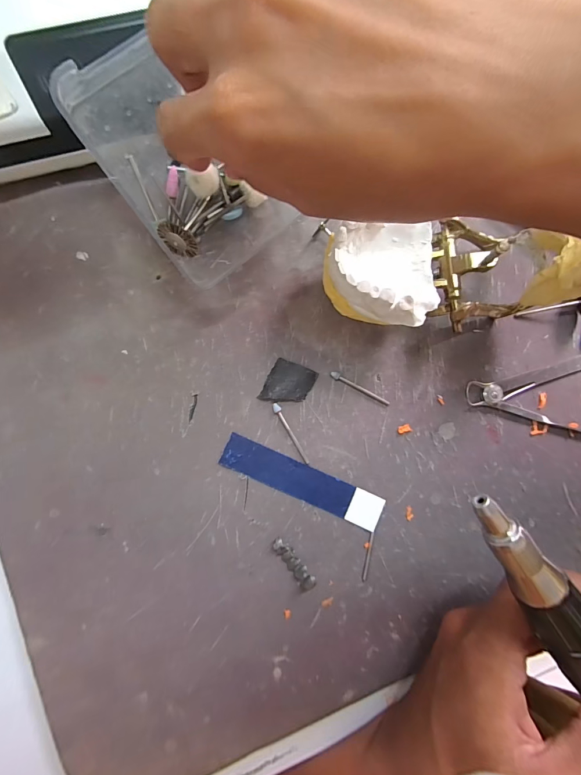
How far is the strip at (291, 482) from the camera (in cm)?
21.3
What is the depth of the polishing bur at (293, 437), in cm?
21.5
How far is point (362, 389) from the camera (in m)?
0.220
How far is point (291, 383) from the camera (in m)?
0.215
